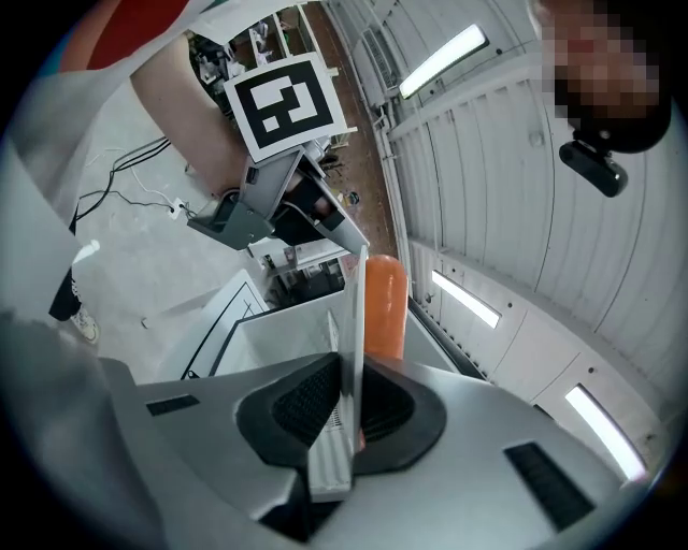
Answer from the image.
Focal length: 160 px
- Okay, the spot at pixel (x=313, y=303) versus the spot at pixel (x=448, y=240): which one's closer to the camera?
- The spot at pixel (x=313, y=303)
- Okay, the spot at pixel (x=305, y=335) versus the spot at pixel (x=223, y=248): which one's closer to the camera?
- The spot at pixel (x=305, y=335)
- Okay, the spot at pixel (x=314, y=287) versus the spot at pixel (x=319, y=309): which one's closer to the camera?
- The spot at pixel (x=319, y=309)
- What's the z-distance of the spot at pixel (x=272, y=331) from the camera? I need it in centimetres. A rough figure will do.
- 39 centimeters
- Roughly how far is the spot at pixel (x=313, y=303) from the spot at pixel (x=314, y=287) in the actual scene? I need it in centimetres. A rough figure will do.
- 209 centimeters
